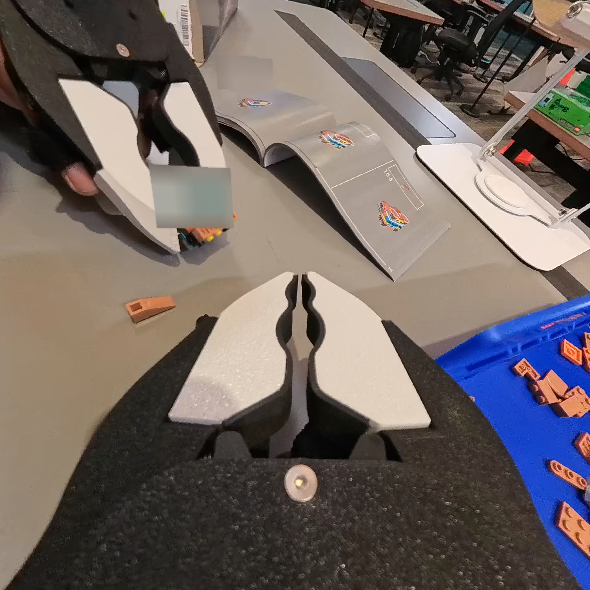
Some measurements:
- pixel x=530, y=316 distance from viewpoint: 96 mm
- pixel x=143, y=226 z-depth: 159 mm
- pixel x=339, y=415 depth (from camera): 68 mm
